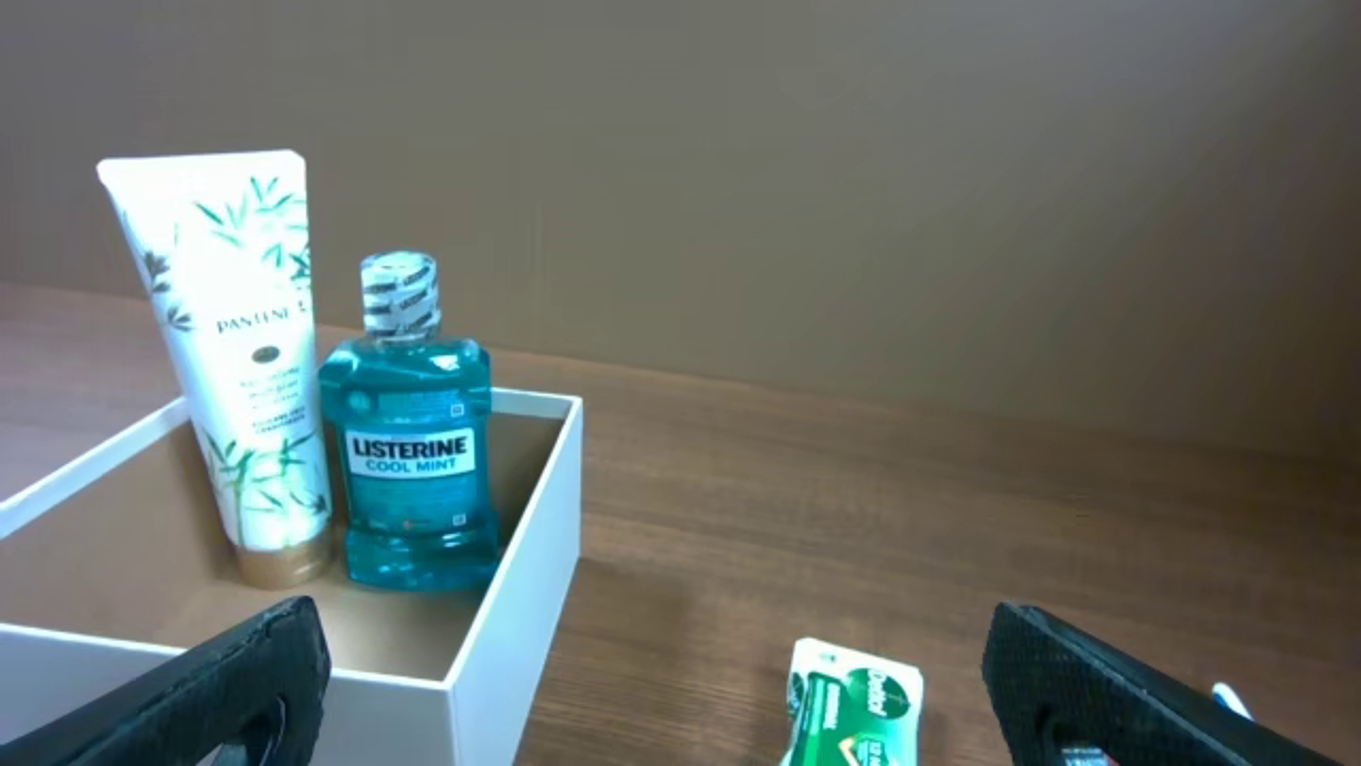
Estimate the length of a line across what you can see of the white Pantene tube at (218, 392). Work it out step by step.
Real size ~ 17.9 cm
Edges: (200, 157), (230, 539)
Apparent size = sqrt((230 - 200)**2 + (539 - 157)**2) = 383 px
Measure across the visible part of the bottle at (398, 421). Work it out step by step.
Real size ~ 6.9 cm
Edges: (334, 424), (487, 418)
Apparent size = sqrt((487 - 334)**2 + (424 - 418)**2) = 153 px
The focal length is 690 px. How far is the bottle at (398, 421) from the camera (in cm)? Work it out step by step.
Distance from the camera = focal length * real size / apparent size = 690 * 6.9 / 153 = 31.1 cm
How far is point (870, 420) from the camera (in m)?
0.584
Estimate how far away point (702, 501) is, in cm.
45.9
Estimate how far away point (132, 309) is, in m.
0.682
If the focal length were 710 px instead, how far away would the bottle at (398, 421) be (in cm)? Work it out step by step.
Distance from the camera = focal length * real size / apparent size = 710 * 6.9 / 153 = 32.0 cm
